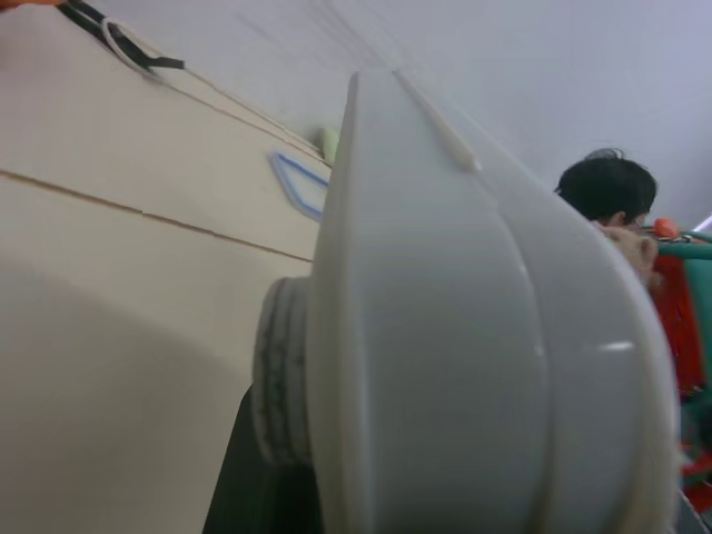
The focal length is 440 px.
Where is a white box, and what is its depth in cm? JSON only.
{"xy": [467, 333], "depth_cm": 5.4}
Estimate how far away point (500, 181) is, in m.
0.07
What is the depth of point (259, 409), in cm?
6.0
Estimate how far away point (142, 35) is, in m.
0.43
